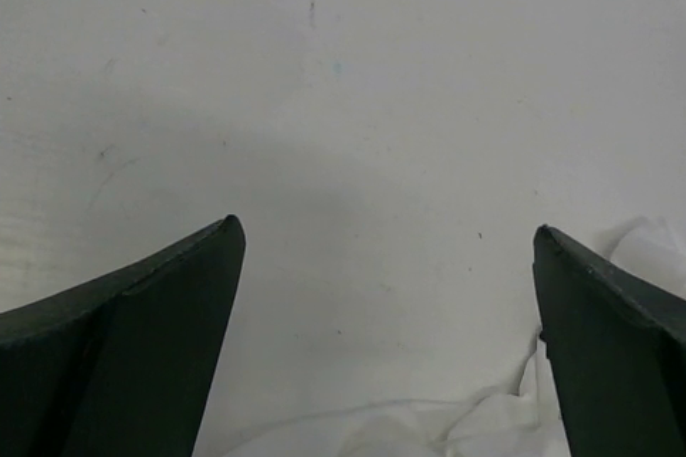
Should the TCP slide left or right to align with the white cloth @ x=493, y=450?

Right.

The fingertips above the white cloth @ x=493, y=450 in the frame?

Yes.

